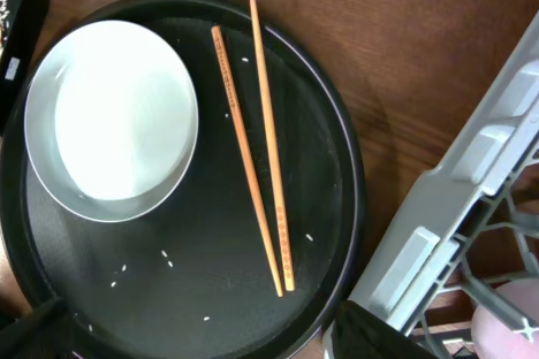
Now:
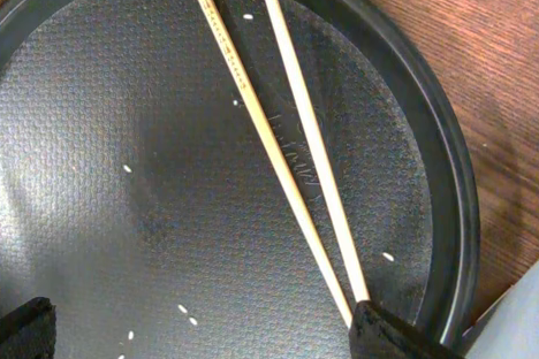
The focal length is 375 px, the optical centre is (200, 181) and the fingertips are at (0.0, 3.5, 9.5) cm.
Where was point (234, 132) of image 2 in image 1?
[223, 136]
